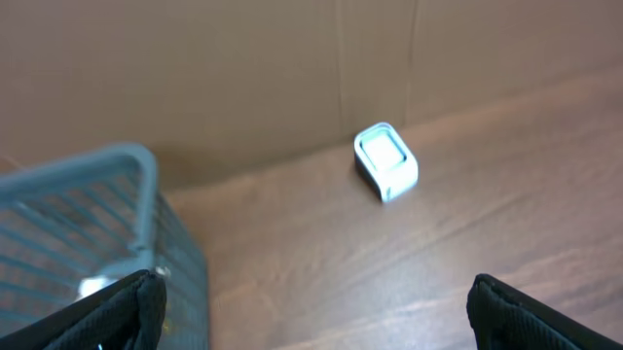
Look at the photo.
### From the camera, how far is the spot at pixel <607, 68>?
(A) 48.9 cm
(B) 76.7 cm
(B)

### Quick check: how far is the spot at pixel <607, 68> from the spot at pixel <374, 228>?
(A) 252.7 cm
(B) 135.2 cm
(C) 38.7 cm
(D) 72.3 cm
(D)

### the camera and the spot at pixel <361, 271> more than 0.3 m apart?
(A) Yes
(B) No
(A)

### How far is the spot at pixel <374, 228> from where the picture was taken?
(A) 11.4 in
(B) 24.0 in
(B)

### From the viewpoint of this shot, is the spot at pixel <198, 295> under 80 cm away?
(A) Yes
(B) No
(A)

